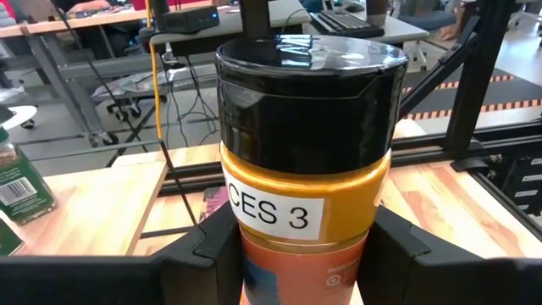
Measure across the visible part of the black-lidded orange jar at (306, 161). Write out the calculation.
Actual size ≈ 4.0 cm
Edge pixels: (222, 167), (390, 157)
Apparent size = √((390 - 222)² + (167 - 157)²) = 168 px
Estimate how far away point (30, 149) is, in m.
2.539
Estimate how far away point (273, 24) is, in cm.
73.0
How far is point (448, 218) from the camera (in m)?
0.428
